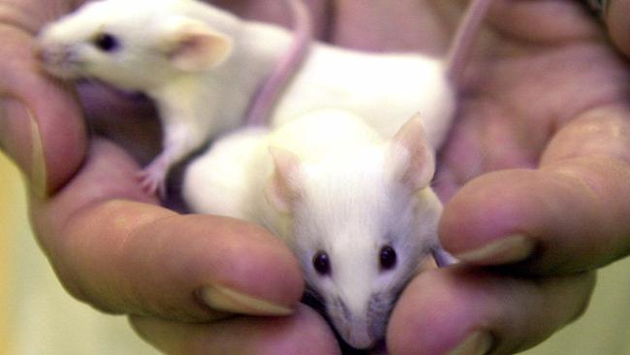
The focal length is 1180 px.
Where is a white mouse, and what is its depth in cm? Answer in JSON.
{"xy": [330, 207], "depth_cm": 18.3}
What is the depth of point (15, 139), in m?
0.201
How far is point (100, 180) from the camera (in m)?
0.203
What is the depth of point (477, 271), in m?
0.165
